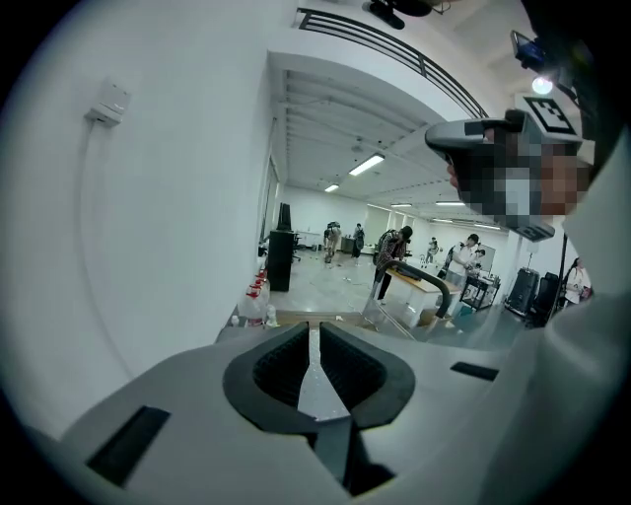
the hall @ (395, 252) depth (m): 2.37
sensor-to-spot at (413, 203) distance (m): 4.74
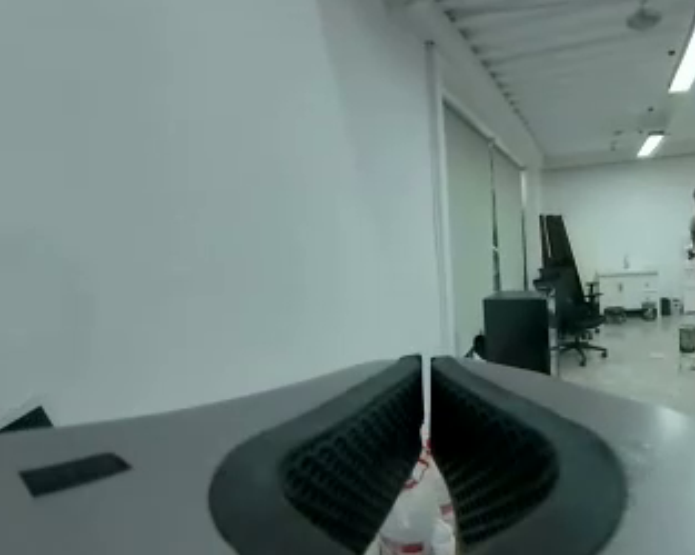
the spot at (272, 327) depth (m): 1.00
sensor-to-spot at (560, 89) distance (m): 2.38
